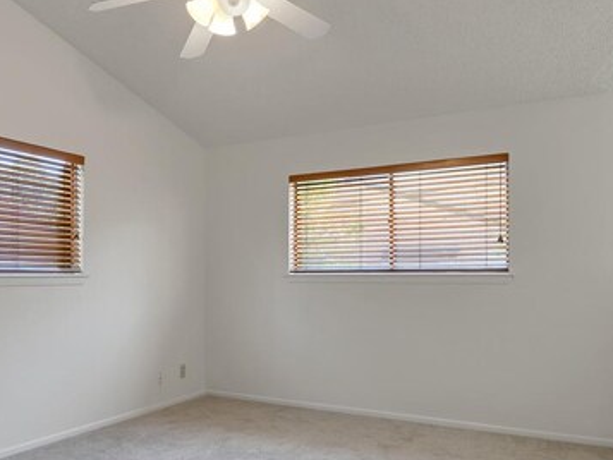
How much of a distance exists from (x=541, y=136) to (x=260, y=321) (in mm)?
2572

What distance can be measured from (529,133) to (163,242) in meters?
2.87

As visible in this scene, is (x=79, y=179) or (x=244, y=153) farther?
(x=244, y=153)

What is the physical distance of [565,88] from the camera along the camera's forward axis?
4.10 meters

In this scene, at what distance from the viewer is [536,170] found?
4.26 meters

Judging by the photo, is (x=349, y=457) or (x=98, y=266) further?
(x=98, y=266)

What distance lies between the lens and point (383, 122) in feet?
15.5

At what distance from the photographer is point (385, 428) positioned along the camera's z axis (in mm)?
4252

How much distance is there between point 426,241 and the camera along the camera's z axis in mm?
4597

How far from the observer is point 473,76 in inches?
160

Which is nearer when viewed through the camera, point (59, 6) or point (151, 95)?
point (59, 6)

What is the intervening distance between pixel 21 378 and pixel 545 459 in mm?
3269

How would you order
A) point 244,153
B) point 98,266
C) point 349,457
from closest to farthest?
point 349,457 → point 98,266 → point 244,153

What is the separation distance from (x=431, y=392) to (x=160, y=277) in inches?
91.3

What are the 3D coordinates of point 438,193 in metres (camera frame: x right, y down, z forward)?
(0.97, -0.26, 4.58)

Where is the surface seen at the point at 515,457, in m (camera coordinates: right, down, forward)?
(1.26, 1.39, 3.66)

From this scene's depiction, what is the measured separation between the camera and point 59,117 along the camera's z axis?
12.9 feet

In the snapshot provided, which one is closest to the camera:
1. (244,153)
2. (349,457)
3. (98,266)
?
(349,457)

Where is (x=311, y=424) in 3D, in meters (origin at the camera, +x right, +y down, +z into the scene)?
(0.03, 1.45, 4.30)

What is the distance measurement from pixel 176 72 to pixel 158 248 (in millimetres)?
1410

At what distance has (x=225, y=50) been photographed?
159 inches

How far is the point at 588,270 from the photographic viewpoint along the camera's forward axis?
408cm

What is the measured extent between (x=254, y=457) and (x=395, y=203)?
2.23 m
